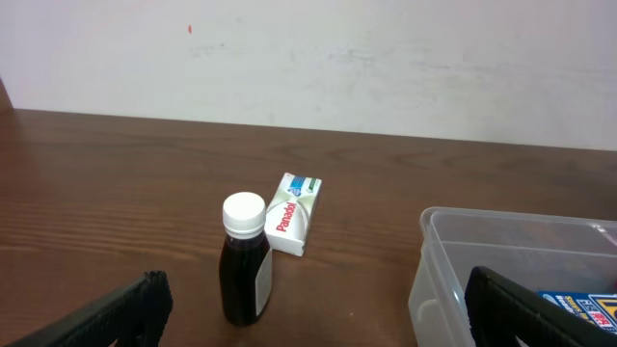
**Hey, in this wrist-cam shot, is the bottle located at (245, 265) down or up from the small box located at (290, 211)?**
down

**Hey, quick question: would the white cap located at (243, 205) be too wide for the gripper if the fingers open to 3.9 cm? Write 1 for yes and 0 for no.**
0

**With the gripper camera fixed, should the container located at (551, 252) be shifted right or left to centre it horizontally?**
left

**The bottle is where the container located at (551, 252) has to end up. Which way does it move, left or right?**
left

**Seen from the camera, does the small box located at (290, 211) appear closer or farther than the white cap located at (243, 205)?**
farther

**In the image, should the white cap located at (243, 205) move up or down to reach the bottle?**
down

